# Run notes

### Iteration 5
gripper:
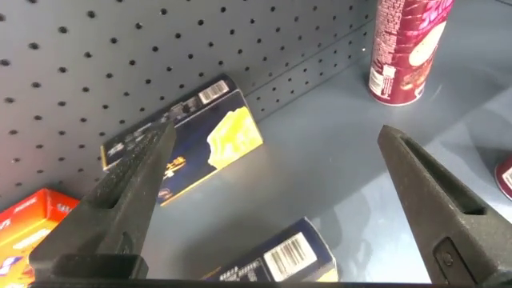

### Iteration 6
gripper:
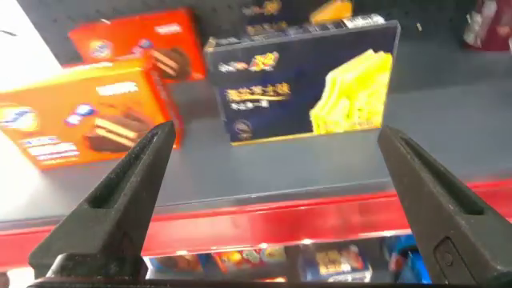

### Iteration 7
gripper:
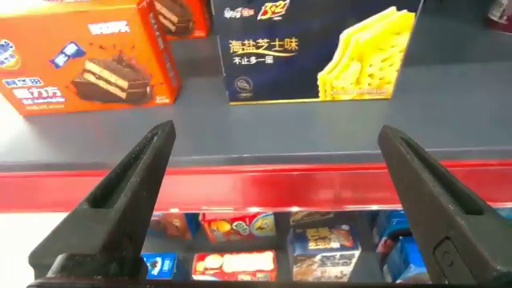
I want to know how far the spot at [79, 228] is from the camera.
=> It's roughly 6.9 centimeters from the lens.
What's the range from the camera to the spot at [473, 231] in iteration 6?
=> Its depth is about 7.2 centimeters.
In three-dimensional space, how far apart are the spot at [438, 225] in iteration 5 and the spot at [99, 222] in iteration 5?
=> It comes to 10.2 centimeters.
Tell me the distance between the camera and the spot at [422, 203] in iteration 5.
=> 9.1 centimeters from the camera.
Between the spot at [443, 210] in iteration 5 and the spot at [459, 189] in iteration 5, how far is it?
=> 1.1 centimeters
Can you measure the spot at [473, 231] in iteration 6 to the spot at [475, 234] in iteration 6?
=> Close to 0.1 centimeters.
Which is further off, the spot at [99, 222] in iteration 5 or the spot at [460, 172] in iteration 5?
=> the spot at [460, 172] in iteration 5
